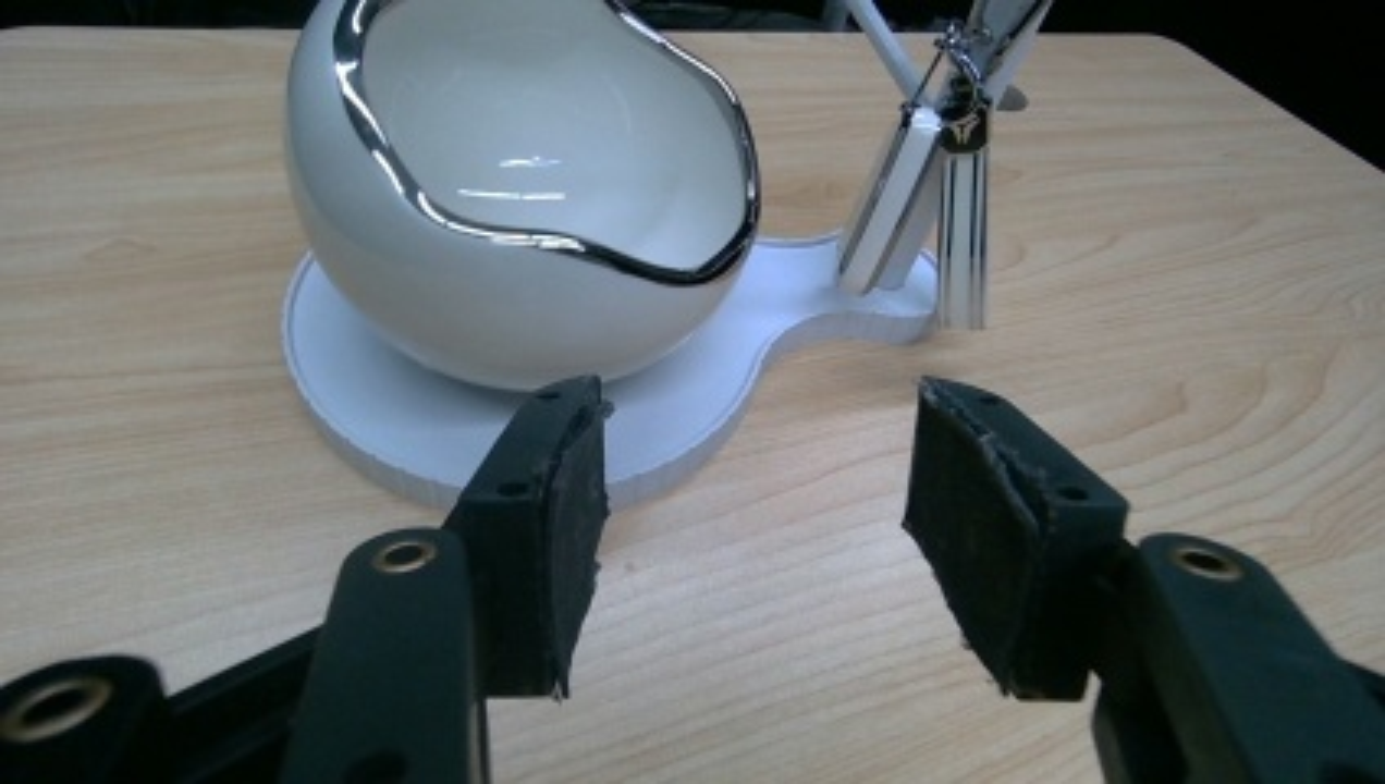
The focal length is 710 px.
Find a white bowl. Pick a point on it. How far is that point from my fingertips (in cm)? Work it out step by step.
Where the fingertips would meet: at (753, 439), depth ≈ 11.4 cm
White bowl: at (521, 148), depth ≈ 24.8 cm
Forward = object depth - fingertip depth = 24.8 - 11.4 = 13.4 cm
Right of the fingertips ≈ -7.0 cm
Down from the fingertips ≈ -9.3 cm
Straight-line distance = sqrt(forward^2 + right^2 + down^2) = sqrt(13.4^2 + (-7.0)^2 + (-9.3)^2) = 17.7 cm
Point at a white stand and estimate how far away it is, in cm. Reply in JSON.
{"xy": [409, 423], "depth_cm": 21.9}
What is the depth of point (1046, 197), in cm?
39.2
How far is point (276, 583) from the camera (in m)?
0.194
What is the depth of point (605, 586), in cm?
20.8
